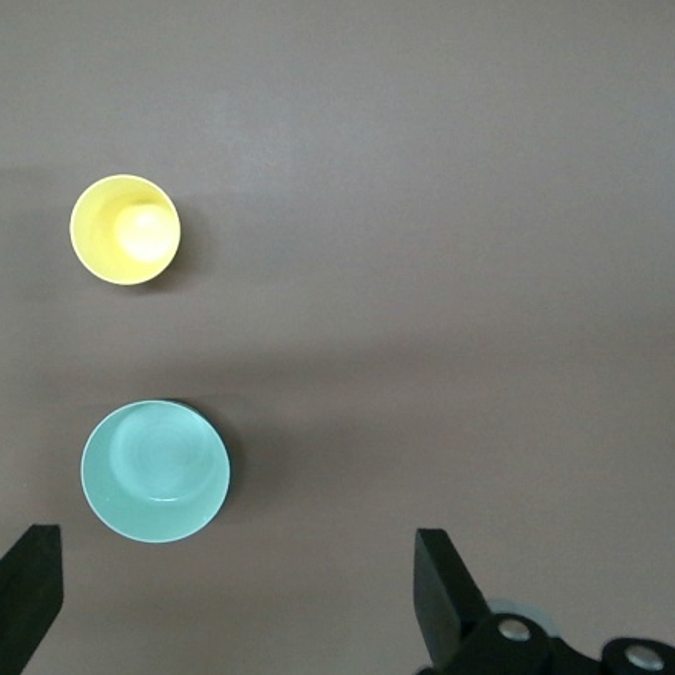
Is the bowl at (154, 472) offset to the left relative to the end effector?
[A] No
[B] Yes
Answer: B
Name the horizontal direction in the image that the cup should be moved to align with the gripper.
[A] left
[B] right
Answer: B
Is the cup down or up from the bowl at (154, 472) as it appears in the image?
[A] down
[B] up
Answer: B
